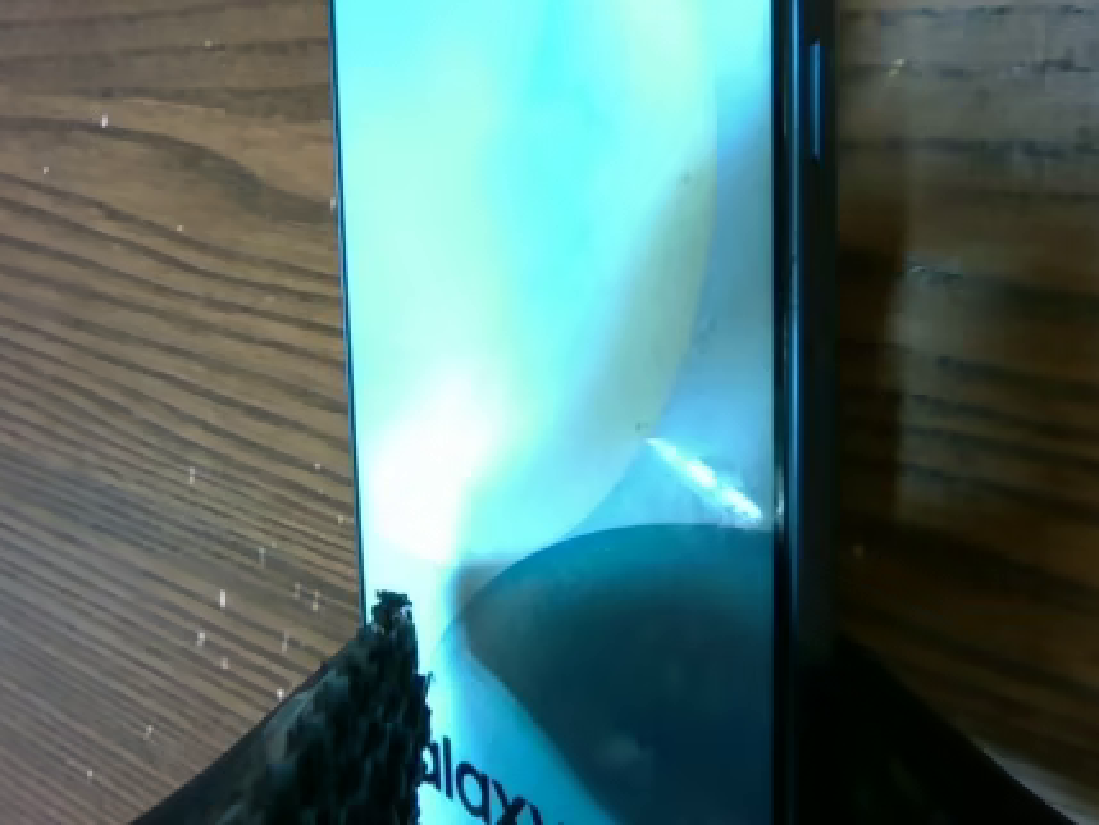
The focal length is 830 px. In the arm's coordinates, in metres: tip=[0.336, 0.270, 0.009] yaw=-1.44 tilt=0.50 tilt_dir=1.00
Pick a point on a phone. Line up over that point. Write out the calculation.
Phone: at (580, 42)
Going straight down, the gripper lands at: (626, 665)
Error right in the picture ≈ -0.008 m
Error up in the picture ≈ 0.071 m
Picture right, in the arm's axes = (cos(yaw), sin(yaw)) = (cos(-1.44), sin(-1.44)) = (0.130, -0.991)
Picture up, in the arm's axes = (-sin(yaw), cos(yaw)) = (0.991, 0.130)
Move = error right × picture right + error up × picture up = -0.008 × (0.130, -0.991) + 0.071 × (0.991, 0.130) = (0.069, 0.017) m
Target = tip + move = (0.336, 0.270) + (0.069, 0.017) = (0.405, 0.287) m
Distance to move = √(0.069² + 0.017²) = 0.071 m
Lined up already (within 0.02 m)? 0.071 ≥ 0.02, so no
